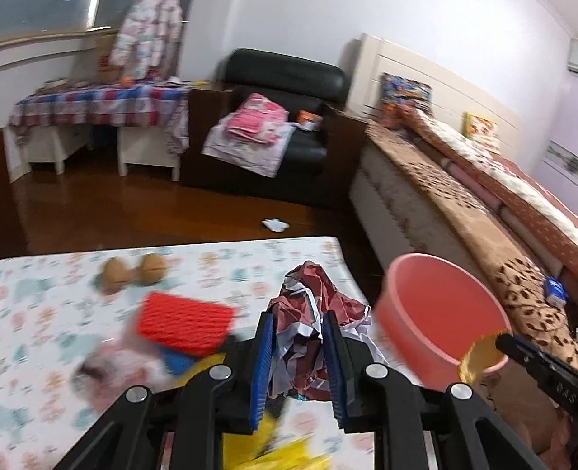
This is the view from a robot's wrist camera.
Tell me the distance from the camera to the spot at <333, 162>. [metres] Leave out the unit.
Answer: 1.412
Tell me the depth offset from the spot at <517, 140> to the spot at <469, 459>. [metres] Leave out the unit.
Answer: -1.841
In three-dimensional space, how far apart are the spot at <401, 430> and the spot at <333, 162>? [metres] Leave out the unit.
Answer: 1.443
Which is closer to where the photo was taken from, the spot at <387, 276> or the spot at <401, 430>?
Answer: spot at <401, 430>
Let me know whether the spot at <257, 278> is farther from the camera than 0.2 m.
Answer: yes
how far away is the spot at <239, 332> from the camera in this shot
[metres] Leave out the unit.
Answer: 0.282
